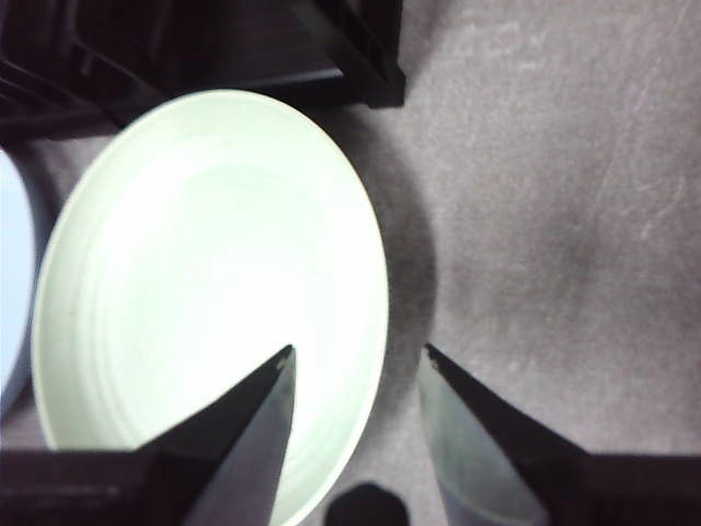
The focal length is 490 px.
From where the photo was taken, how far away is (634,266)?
0.167 metres

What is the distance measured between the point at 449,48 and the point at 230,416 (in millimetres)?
179

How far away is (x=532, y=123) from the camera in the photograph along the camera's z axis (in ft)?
0.621

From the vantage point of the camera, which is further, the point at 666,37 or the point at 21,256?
the point at 21,256

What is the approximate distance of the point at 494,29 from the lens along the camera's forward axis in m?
0.202

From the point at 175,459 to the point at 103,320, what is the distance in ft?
0.757

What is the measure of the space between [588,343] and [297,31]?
7.48 inches

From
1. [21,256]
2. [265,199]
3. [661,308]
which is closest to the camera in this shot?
[661,308]

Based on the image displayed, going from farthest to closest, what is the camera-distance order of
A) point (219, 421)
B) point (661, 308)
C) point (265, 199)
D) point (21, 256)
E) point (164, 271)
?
point (21, 256) > point (164, 271) > point (265, 199) > point (661, 308) > point (219, 421)

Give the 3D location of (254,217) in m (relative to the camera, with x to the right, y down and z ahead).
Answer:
(-0.051, -0.022, 0.241)

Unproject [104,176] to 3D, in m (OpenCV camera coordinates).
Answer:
(-0.134, -0.044, 0.261)

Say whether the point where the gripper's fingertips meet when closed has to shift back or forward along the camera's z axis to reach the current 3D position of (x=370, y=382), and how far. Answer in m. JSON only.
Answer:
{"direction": "forward", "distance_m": 0.039}

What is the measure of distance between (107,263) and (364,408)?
17.6 cm

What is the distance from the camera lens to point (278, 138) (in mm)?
222

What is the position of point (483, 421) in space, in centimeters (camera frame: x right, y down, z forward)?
(2.3, 2.9, 9.0)

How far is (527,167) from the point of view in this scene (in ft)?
0.616

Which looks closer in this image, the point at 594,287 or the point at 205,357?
the point at 594,287

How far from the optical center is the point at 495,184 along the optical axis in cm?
19.2

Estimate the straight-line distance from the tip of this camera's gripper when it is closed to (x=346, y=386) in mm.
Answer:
69

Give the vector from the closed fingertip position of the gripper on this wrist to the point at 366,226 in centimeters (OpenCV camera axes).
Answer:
(0.3, -3.9, 5.5)

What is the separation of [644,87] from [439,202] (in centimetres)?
8.1

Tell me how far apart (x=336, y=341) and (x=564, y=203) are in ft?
0.344

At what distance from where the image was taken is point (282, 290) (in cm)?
22.8

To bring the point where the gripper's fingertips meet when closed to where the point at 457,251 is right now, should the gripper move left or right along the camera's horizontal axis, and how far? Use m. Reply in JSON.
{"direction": "right", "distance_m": 0.039}

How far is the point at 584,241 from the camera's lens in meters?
0.175

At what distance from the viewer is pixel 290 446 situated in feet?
0.675

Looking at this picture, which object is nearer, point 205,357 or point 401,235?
point 401,235
